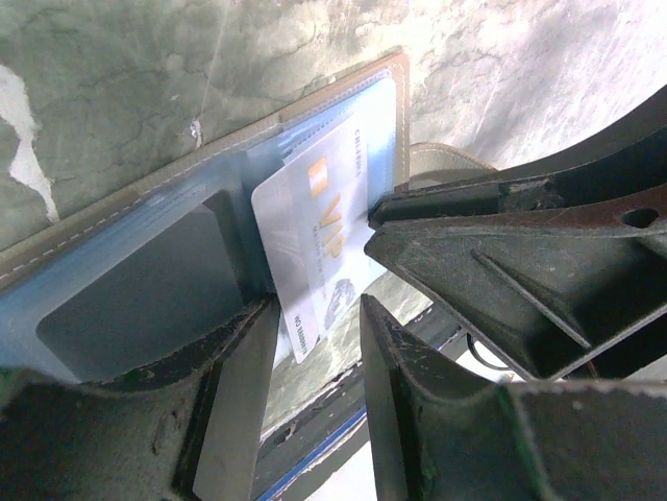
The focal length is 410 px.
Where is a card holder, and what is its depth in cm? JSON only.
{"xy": [128, 281], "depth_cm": 9.2}
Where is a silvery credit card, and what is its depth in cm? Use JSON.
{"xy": [311, 206], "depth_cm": 12.6}
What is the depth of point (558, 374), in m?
0.141
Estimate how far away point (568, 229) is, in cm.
12.1
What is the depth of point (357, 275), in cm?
17.8
